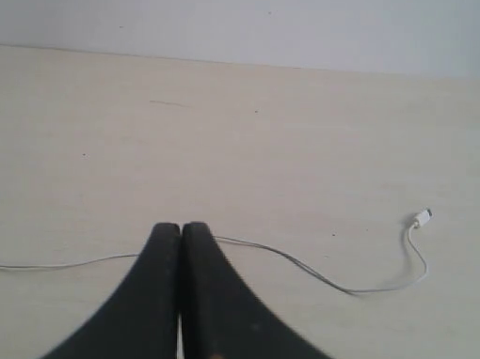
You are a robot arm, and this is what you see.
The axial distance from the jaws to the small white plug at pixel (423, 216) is 27.4 centimeters.
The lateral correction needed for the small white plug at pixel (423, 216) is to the right.
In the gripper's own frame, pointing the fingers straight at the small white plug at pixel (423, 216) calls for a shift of 23.0 centimeters right and 15.8 centimeters down.
